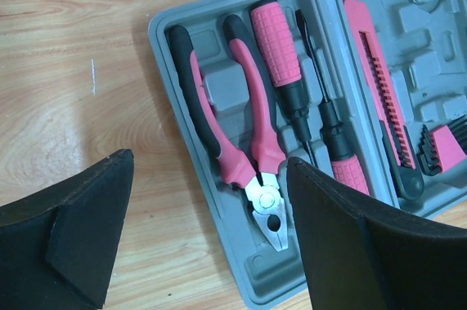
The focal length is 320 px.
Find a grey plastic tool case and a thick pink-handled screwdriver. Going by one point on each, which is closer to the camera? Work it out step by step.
Grey plastic tool case: at (422, 37), depth ≈ 25.6 cm
Thick pink-handled screwdriver: at (273, 33), depth ≈ 20.6 cm
Compare the depths: 20.6 < 25.6
Closer: thick pink-handled screwdriver
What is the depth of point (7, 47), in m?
0.19
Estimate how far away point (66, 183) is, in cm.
10.2
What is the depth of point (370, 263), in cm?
7.0
